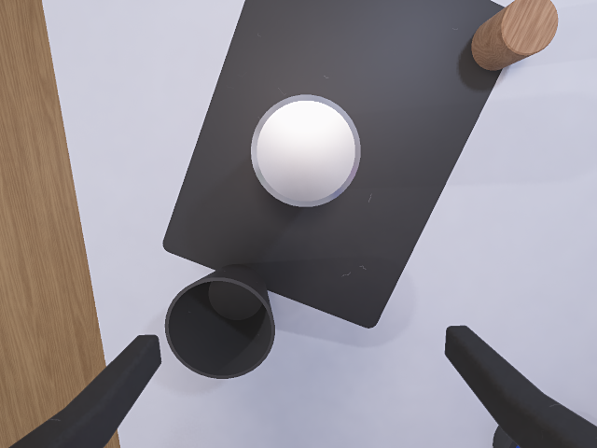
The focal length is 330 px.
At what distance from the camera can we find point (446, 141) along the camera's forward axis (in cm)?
31.1

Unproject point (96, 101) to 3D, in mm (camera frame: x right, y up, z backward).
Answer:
(-187, 114, -304)

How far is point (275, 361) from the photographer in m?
0.355

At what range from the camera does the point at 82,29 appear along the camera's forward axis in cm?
29.2

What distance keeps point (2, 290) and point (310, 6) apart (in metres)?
1.249

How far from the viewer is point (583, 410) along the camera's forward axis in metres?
0.368

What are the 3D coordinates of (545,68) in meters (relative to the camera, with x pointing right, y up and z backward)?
(0.225, 0.142, -0.300)

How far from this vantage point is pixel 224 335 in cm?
31.8

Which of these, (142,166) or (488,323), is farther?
(488,323)

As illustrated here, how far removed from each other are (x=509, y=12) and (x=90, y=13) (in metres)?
0.347

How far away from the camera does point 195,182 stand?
12.50 inches

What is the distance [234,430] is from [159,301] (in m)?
0.172

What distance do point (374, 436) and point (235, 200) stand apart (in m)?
0.308

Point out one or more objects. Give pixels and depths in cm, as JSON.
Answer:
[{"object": "can", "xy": [305, 150], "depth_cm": 19.3}, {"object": "cylinder", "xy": [515, 34], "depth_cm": 25.1}, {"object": "cup", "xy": [222, 323], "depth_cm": 33.1}]

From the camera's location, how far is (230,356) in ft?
0.965

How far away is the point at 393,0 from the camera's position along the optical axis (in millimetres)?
288

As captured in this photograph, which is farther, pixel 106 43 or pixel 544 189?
pixel 544 189

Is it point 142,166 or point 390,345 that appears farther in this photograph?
point 390,345
